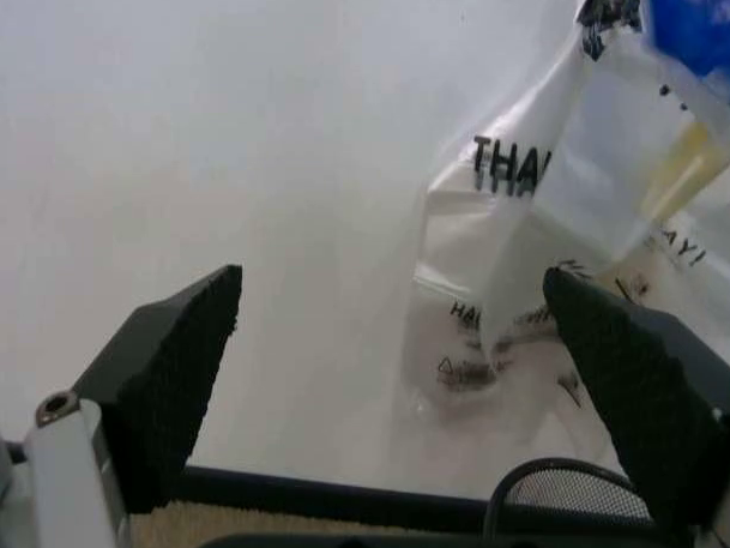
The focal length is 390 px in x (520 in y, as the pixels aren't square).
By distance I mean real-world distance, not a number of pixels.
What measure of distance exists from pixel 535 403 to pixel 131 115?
587 mm

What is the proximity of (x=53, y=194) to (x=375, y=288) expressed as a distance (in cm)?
40.1

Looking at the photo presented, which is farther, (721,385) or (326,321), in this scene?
(326,321)

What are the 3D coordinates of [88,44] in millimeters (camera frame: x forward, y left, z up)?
(416, 301, 187)

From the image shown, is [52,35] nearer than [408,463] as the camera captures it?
Yes

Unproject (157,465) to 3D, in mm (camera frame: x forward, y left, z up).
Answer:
(78, 43, -30)

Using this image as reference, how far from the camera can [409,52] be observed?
1.406ft

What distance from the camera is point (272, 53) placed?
42.4cm

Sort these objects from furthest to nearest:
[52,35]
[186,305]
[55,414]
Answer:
[52,35]
[186,305]
[55,414]

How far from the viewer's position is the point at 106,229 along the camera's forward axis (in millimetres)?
471

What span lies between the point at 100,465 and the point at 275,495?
0.574m

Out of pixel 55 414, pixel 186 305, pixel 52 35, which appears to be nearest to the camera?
pixel 55 414

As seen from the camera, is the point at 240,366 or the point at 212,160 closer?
the point at 212,160

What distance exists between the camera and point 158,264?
485 mm

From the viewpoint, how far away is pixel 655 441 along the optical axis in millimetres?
83

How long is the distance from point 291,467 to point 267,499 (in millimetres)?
56

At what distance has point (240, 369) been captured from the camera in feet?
1.735

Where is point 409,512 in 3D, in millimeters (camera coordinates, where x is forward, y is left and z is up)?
(604, -70, -280)

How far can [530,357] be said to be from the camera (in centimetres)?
51.7

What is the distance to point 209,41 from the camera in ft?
1.373

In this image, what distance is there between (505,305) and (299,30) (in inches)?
13.06

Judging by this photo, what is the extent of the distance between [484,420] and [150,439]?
19.94 inches

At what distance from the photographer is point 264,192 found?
46.4cm
